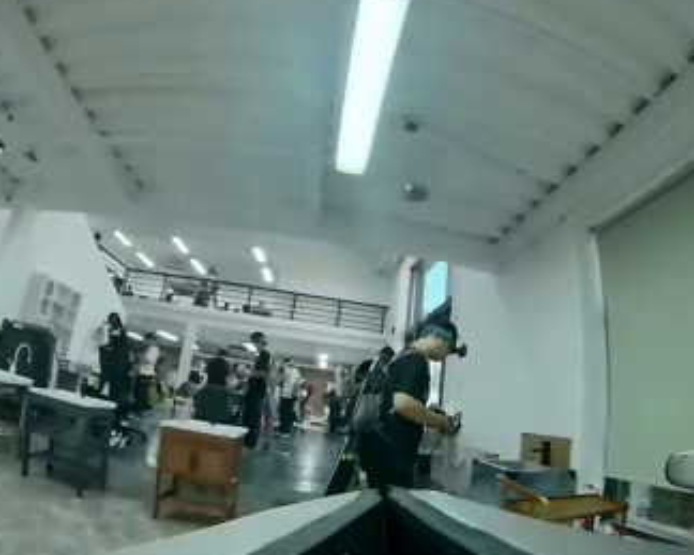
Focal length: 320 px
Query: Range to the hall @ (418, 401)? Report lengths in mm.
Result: About 1455 mm.
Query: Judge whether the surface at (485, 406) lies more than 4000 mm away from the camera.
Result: No.
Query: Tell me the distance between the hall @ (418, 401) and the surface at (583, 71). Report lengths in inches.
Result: About 78 in.
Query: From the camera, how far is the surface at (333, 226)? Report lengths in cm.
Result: About 309 cm.
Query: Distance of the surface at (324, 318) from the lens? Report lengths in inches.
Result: About 197 in.
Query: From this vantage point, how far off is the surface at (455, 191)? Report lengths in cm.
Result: About 260 cm.
